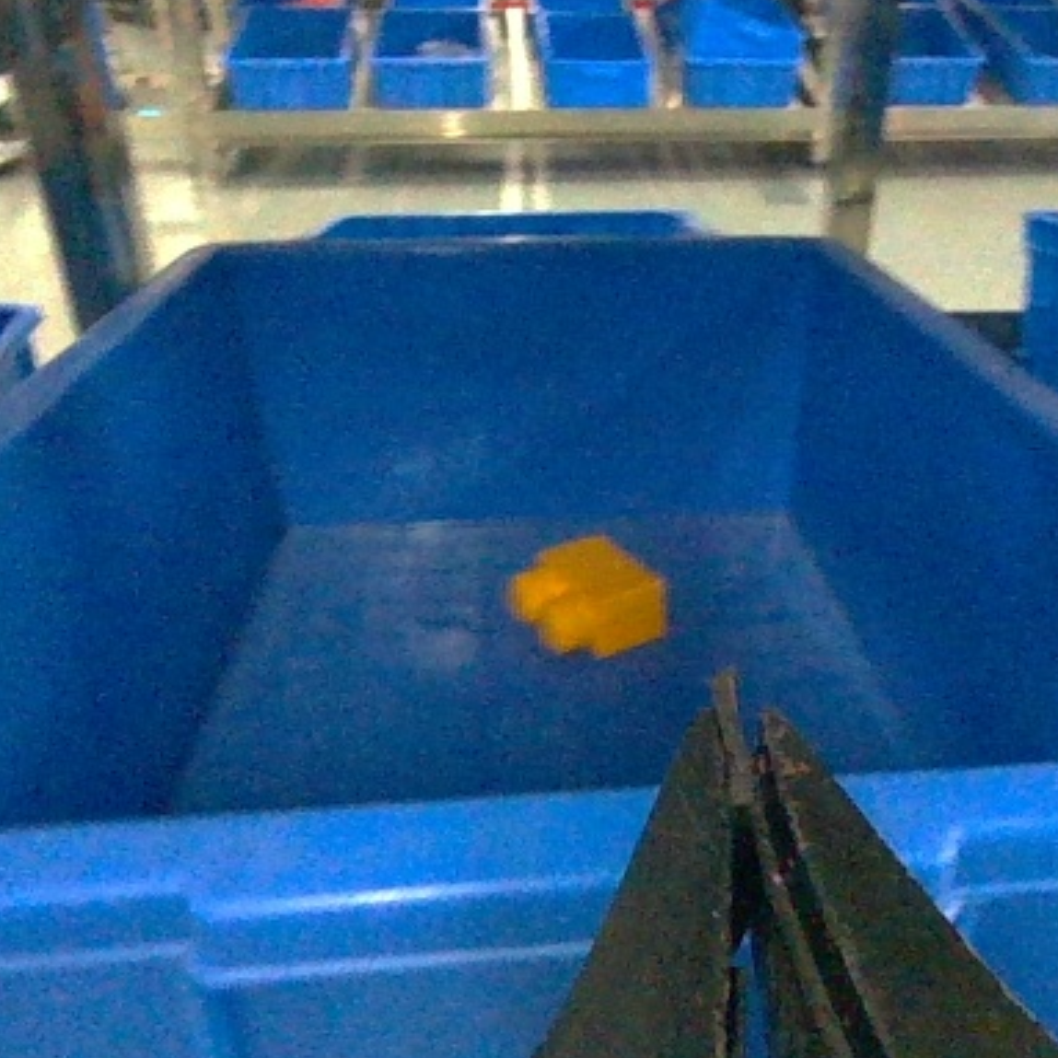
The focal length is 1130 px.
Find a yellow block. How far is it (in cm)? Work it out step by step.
Position in the image: (587, 592)
Edges: (509, 596), (664, 596)
Size in pixels = 664 − 509 = 155 px
Physical size ≈ 8.2 cm
Distance = focal length × physical size / size in pixels = 1130 × 8.2 / 155 = 59.8 cm
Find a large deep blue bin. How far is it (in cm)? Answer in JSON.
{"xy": [216, 882], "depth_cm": 16.9}
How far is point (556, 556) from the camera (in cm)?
57.8
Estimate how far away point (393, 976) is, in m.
0.185
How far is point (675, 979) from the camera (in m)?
0.069
